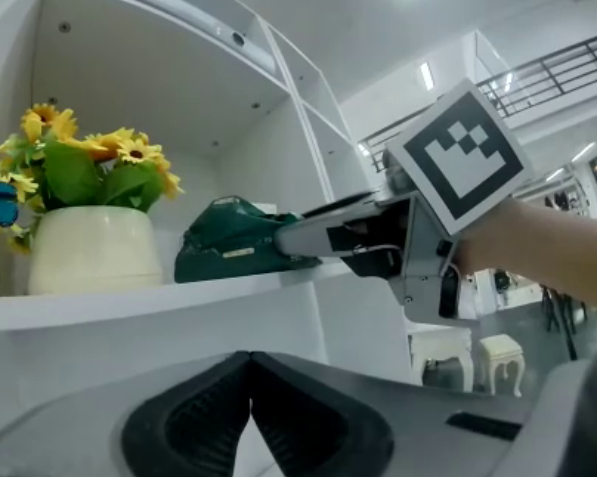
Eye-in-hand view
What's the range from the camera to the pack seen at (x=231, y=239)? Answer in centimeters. about 20.9 cm
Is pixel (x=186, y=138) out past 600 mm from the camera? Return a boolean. false
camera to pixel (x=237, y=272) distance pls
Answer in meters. about 0.205 m
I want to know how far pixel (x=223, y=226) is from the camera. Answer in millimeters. about 210 mm
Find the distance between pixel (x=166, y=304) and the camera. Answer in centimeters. about 11.2 cm
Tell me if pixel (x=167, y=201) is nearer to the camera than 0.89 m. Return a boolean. true
